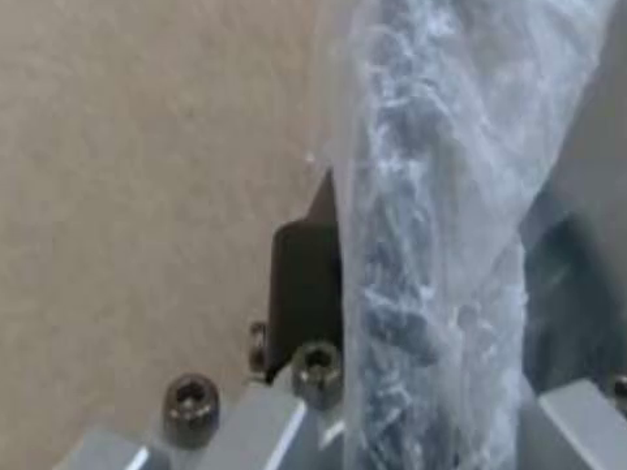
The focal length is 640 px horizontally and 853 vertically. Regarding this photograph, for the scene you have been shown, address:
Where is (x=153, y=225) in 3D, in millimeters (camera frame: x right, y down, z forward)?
(-88, -4, 348)

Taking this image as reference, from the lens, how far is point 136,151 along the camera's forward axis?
35.4 cm

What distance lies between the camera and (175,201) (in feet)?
1.155

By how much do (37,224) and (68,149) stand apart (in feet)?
0.116

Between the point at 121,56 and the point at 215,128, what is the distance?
6.3 centimetres

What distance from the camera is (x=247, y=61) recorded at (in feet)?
1.224

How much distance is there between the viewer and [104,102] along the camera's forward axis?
0.357 m

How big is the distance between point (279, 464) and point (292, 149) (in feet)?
0.951

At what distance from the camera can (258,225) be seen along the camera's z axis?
1.166ft

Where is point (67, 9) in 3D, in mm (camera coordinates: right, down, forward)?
(-142, -98, 363)

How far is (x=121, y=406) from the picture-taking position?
330mm

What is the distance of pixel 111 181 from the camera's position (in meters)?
0.349

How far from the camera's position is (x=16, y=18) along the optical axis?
0.357 metres

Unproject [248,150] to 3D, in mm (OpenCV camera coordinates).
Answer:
(-37, -37, 363)

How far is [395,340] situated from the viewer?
0.317 feet

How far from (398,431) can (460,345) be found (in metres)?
0.014

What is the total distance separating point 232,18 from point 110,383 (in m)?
0.172
